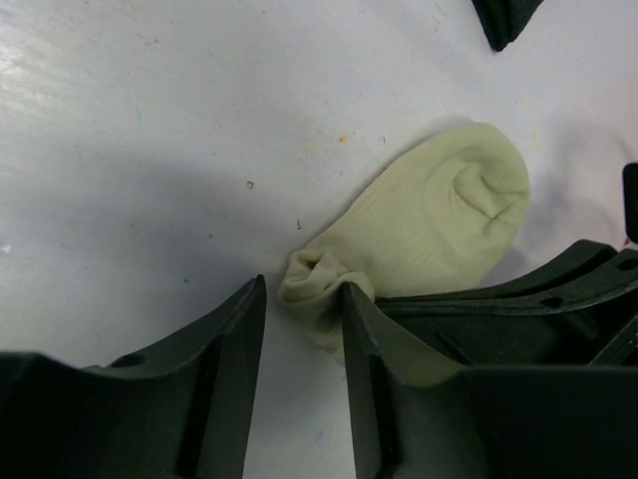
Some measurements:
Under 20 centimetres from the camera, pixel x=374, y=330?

Yes.

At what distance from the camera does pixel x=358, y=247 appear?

16.6 centimetres.

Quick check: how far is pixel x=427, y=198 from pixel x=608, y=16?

19.7 centimetres.

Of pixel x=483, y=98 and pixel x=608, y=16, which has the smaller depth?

Pixel x=483, y=98.

